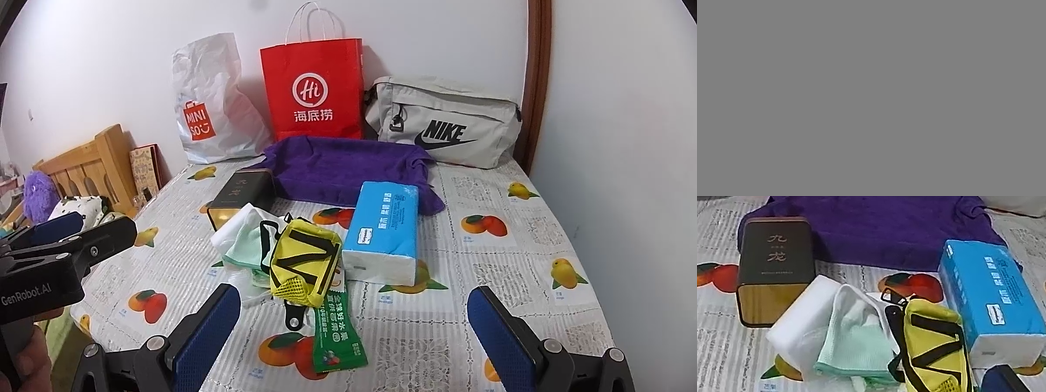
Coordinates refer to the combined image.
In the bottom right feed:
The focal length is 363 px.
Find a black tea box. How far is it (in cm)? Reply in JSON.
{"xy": [775, 267], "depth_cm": 36.3}
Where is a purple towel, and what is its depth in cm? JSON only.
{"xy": [878, 214], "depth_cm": 57.5}
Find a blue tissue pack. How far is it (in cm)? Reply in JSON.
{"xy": [993, 300], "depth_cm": 35.0}
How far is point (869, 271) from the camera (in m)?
0.466
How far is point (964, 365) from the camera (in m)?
0.305
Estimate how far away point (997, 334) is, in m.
0.318
